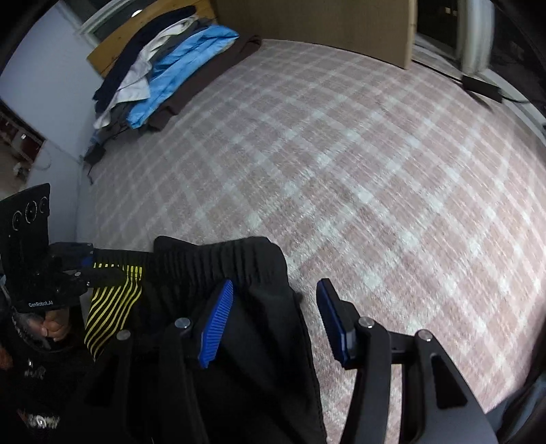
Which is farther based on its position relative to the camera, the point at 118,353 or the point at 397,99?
the point at 397,99

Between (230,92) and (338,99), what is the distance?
0.18 meters

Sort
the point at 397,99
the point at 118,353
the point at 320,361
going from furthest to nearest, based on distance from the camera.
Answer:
the point at 397,99, the point at 320,361, the point at 118,353

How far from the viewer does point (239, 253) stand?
0.16m

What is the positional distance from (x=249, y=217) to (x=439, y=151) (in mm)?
196

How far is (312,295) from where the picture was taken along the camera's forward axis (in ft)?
0.47

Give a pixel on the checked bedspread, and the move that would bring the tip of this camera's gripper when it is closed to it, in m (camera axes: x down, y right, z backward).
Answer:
(358, 170), offset (-0.086, 0.072, -0.035)

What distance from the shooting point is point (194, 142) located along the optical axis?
10.13 inches

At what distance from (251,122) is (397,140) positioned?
16.8cm

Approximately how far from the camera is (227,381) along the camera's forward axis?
0.13 m

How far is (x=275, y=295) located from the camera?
144 millimetres

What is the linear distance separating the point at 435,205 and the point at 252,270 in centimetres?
15.6

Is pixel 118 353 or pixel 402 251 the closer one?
pixel 118 353

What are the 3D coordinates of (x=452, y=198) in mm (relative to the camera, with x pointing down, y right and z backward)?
(-25, 152, -127)

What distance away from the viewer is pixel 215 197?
0.681ft

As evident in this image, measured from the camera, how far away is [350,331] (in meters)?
0.07

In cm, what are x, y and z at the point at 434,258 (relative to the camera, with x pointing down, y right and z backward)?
(2.2, 11.9, -12.0)

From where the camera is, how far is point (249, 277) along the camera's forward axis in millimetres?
151
